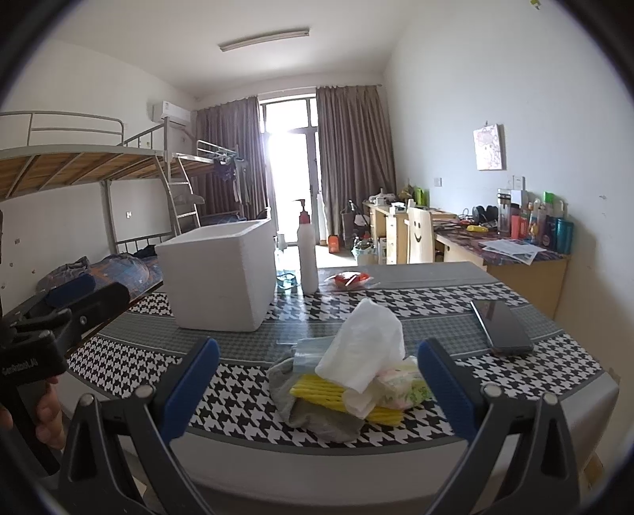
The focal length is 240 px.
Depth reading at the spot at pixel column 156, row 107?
~2.341m

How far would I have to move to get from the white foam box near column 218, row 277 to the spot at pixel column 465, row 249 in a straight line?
~0.839m

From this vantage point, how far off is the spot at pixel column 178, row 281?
~0.369m

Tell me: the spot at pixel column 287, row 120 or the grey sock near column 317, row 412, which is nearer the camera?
The grey sock near column 317, row 412

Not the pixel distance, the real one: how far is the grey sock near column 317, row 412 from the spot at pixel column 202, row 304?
~0.271m

